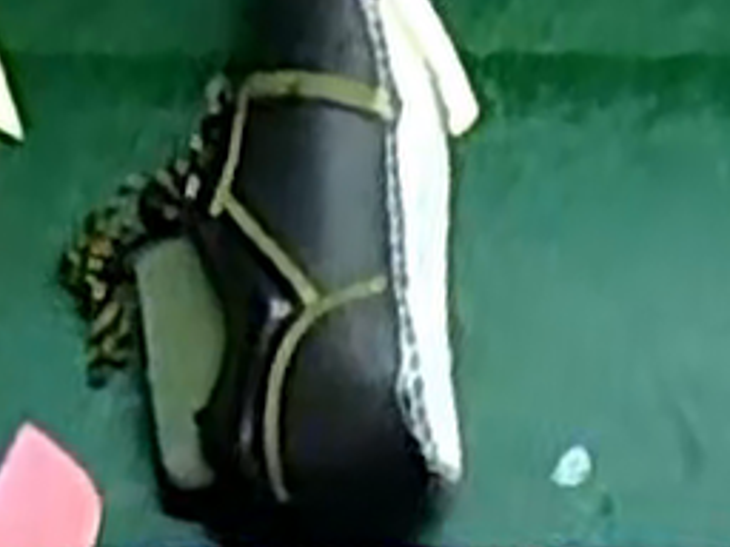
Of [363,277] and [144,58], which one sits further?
[144,58]

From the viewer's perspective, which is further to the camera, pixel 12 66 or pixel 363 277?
pixel 12 66

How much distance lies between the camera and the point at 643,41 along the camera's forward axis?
98.4 cm

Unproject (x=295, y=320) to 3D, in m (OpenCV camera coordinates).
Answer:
(-0.026, 0.018, 0.821)

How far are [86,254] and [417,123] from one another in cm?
15.0

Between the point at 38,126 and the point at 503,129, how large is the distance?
0.20 m

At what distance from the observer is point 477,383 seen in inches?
34.75

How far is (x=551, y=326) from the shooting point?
0.90m

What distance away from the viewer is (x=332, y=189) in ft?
2.77

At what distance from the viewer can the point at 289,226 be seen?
836mm

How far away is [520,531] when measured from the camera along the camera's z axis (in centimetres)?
85.8

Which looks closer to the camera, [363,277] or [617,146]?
[363,277]

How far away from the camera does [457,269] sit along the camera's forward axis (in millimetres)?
916

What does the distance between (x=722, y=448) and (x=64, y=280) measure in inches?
10.61

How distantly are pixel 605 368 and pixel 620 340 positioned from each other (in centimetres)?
1.5

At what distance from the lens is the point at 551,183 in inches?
37.58

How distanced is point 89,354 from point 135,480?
5.8cm

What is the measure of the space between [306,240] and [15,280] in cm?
13.8

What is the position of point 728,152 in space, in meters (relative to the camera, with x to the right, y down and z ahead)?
(0.154, -0.052, 0.958)

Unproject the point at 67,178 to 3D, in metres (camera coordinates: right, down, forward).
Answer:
(-0.127, -0.041, 0.928)

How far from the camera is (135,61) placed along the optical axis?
3.131 feet
